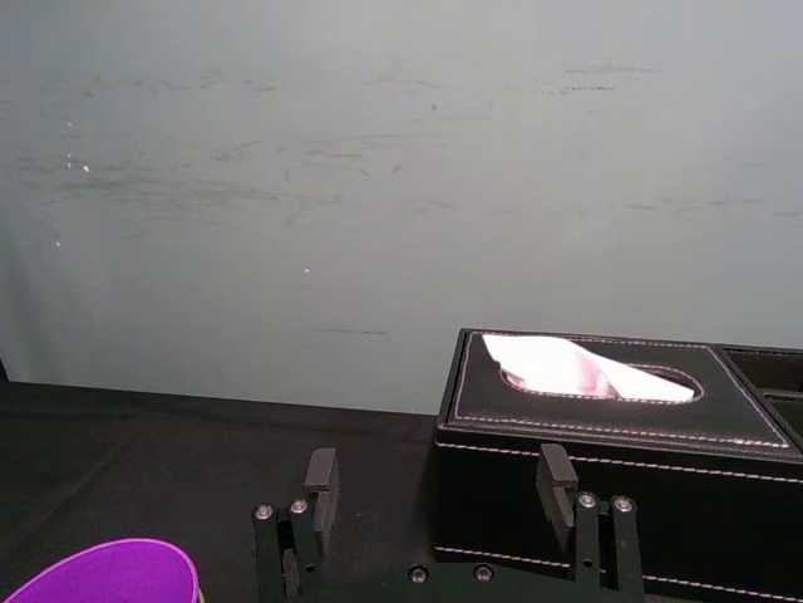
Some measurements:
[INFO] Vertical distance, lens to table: 25 cm
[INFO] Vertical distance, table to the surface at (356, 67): 29 cm
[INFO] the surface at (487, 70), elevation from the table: 28 cm
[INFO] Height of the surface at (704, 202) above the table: 14 cm
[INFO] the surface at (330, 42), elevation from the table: 32 cm
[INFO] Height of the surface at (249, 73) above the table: 29 cm
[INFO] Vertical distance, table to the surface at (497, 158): 19 cm
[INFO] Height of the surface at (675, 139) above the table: 21 cm
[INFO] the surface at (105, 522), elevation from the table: 0 cm
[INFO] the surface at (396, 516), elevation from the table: 0 cm
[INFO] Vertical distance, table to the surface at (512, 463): 8 cm
